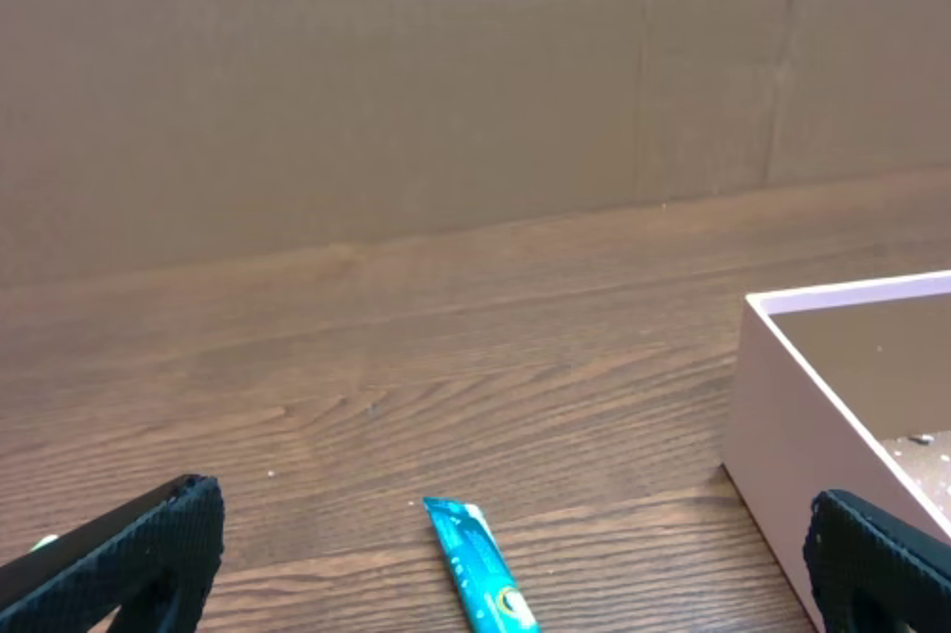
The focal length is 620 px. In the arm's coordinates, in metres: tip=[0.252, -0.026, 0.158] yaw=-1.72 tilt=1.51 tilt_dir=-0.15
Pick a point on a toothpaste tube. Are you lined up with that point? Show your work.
Toothpaste tube: at (496, 605)
Going straight down, the gripper lands: below the picture
Offset right in the picture ≈ -0.015 m
Offset up in the picture ≈ 0.084 m
Picture right, in the arm's axes = (cos(yaw), sin(yaw)) = (cos(-1.72), sin(-1.72)) = (-0.149, -0.989)
Picture up, in the arm's axes = (-sin(yaw), cos(yaw)) = (0.989, -0.149)
Move = offset right × picture right + offset up × picture up = -0.015 × (-0.149, -0.989) + 0.084 × (0.989, -0.149) = (0.085, 0.002) m
Target = tip + move = (0.252, -0.026) + (0.085, 0.002) = (0.337, -0.024) m
Length of the move = √(0.085² + 0.002²) = 0.085 m
Lined up (within 0.02 m)? 0.085 ≥ 0.02, so no
